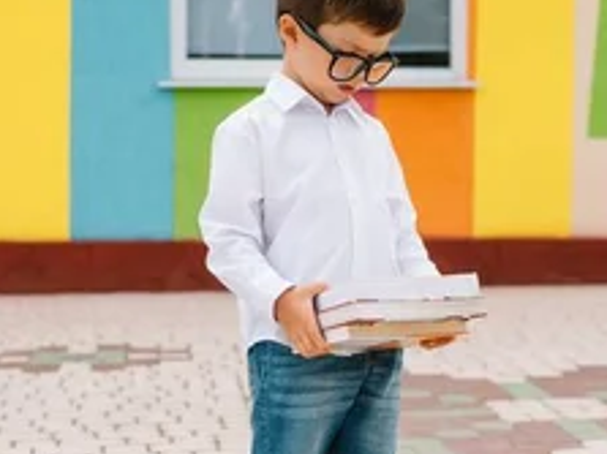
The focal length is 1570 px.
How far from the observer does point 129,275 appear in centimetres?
1046

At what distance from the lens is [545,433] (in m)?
5.81

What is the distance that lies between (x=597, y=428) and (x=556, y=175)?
5.14 m

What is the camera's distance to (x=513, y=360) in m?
7.65

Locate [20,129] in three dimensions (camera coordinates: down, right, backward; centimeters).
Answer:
(-65, -188, -1040)

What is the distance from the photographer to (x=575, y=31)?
10.9 m

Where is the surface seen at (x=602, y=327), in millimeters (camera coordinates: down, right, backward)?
(564, 1674, -8852)

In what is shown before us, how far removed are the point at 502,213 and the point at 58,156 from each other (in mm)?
3051

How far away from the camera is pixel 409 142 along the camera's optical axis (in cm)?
1072

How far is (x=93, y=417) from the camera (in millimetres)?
6170

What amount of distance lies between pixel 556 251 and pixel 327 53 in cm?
813

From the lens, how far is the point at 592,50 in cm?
1093

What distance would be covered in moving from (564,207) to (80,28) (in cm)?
353

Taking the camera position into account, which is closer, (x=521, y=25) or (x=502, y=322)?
(x=502, y=322)

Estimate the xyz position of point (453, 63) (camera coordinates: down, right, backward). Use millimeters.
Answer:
(-1139, 1042, -11002)

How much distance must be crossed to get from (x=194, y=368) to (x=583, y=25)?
4764mm

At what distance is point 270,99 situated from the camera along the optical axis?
9.81ft

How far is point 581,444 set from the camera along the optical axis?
5.62 m

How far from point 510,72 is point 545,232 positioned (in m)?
1.13
